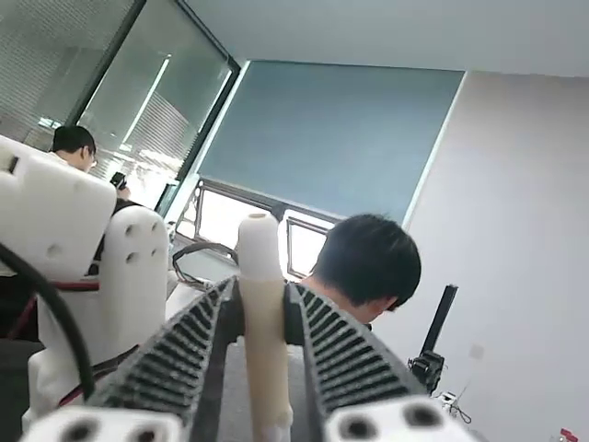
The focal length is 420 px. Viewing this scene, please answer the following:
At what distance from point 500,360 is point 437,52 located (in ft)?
4.22

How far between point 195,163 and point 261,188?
59.0cm

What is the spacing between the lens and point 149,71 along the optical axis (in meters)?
2.42

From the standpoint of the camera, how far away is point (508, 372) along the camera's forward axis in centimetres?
137.3

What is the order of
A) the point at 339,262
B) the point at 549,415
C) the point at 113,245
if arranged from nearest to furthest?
the point at 113,245
the point at 339,262
the point at 549,415

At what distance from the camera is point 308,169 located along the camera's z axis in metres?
2.09

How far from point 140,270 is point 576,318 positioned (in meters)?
1.55

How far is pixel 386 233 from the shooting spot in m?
0.71

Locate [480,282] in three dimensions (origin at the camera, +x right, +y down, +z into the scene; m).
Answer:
(0.691, 0.236, 1.509)

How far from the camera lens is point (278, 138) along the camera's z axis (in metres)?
2.27

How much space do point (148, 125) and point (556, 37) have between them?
2.04m

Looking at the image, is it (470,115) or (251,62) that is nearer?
(470,115)

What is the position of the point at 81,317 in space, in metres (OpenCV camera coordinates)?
(-0.082, 0.040, 0.165)

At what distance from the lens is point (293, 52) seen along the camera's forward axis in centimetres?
235.9

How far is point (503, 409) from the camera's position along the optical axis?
1342 mm

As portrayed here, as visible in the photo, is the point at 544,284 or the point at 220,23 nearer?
the point at 544,284

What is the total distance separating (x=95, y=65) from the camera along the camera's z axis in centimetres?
222.3
